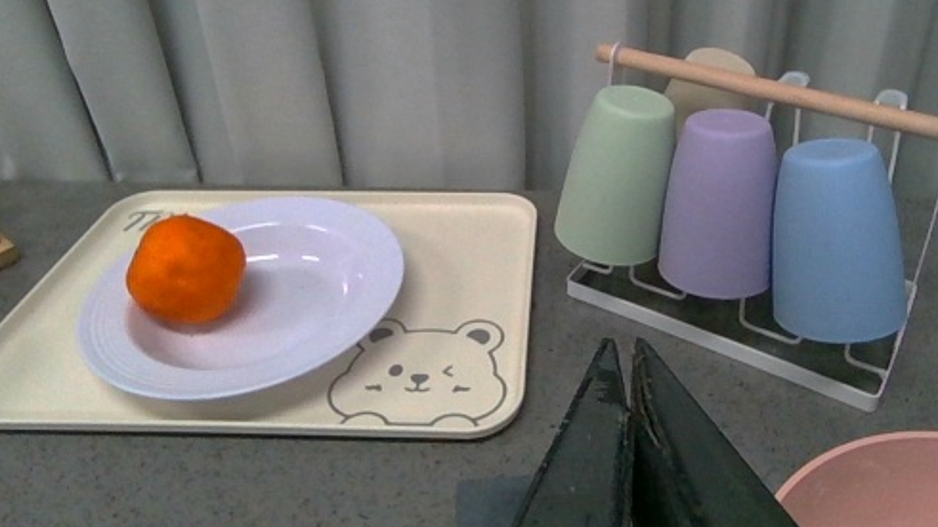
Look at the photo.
Before I do anything, I need to know how wide the orange is. Answer in cm. Just the number. 7.1
What is the distance between the camera and the orange? Answer in cm. Just the number. 51.2
